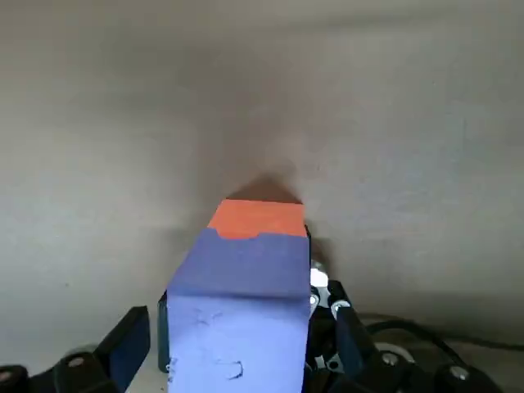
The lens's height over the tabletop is twenty-two centimetres.
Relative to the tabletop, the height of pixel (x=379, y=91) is zero centimetres.
